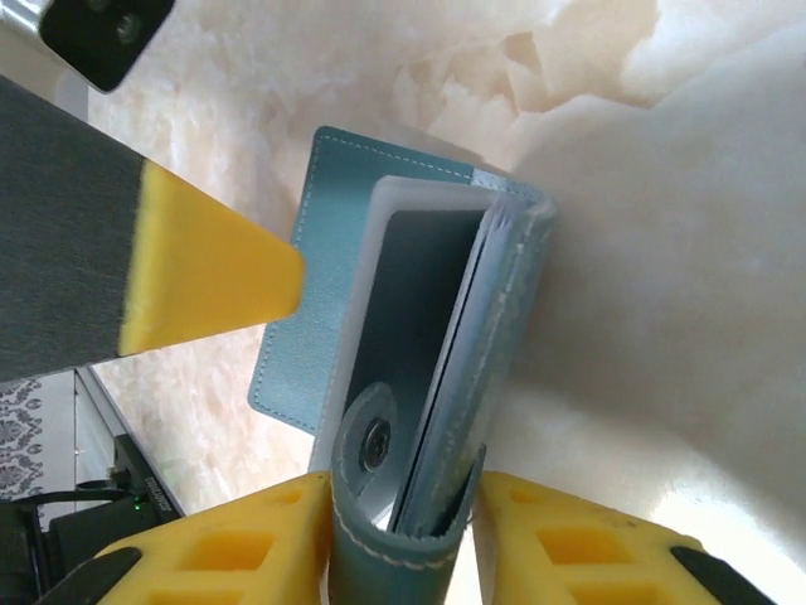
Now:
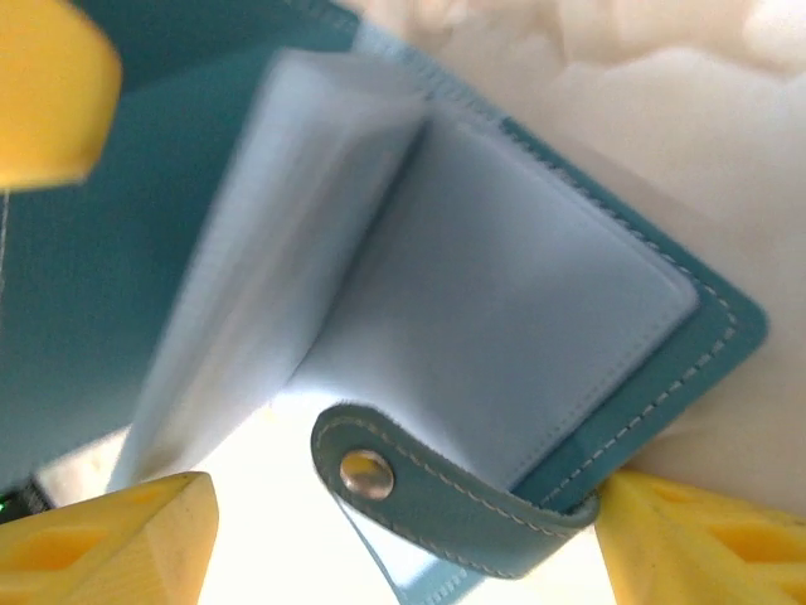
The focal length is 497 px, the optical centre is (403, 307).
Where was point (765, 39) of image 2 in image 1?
[631, 84]
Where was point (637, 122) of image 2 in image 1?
[564, 147]
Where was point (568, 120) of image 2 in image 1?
[522, 151]
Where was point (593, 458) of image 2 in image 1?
moved
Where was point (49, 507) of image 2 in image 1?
[175, 509]
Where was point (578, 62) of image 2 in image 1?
[524, 111]
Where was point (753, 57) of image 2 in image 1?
[626, 96]
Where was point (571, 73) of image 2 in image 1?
[520, 119]
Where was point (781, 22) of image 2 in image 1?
[638, 72]
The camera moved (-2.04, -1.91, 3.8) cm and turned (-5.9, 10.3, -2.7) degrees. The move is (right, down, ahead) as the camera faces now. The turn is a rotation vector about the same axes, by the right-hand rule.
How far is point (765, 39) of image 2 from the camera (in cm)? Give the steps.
Match in image 1: (631, 84)
Lens distortion: small
With the camera's turn undone = (631, 84) rotated by (5.9, -10.3, 2.7) degrees = (550, 46)
Shift in x = 550 - 765 = -215 px
Pixels from centre = 550 - 403 = 147 px
Depth = (focal length × move right - pixels from centre × move ahead) / shift = (497 × (-2.04) - 147 × 3.8) / (-215) = (-1013.88 - 558.6) / (-215) = -1572.48 / (-215) = 7.3 cm
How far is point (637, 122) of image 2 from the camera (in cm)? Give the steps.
Match in image 1: (564, 147)
Lens distortion: small
With the camera's turn undone = (564, 147) rotated by (5.9, -10.3, 2.7) degrees = (482, 102)
Shift in x = 482 - 637 = -155 px
Pixels from centre = 482 - 403 = 79 px
Depth = (focal length × move right - pixels from centre × move ahead) / shift = (497 × (-2.04) - 79 × 3.8) / (-155) = (-1013.88 - 300.2) / (-155) = -1314.08 / (-155) = 8.5 cm
